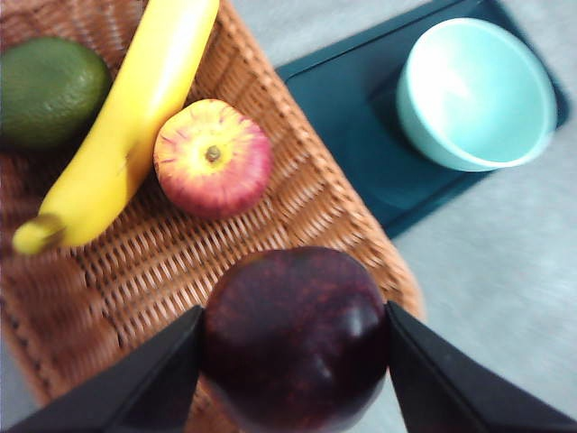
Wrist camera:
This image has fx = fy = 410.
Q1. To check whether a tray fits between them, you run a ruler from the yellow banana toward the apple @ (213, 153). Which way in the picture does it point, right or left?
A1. Right.

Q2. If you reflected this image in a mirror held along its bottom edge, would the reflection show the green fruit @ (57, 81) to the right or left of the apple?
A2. Left.

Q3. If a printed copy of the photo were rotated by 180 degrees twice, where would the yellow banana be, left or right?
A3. Left.

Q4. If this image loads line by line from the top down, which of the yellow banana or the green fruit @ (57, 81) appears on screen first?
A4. The green fruit.

